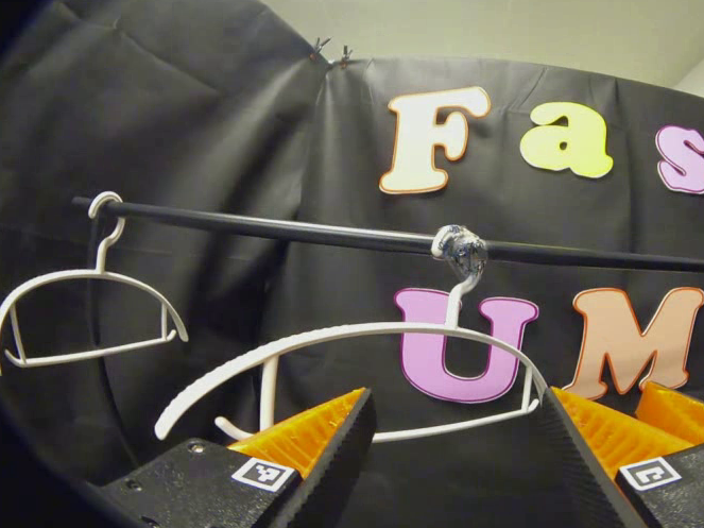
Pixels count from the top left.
Camera distance of the black rail at x=292, y=230? Use cm.
Answer: 26.8
please estimate depth for pixel x=207, y=414
Use cm.
Answer: 63.5
Find the depth of pixel x=411, y=118. Use cm.
Answer: 79.4
Is the separation between pixel x=496, y=491 and the camera under 100 centimetres? Answer yes or no.
Answer: yes
Which of pixel x=335, y=387 and pixel x=482, y=406 is at the front, depth-wise?
Answer: pixel x=482, y=406
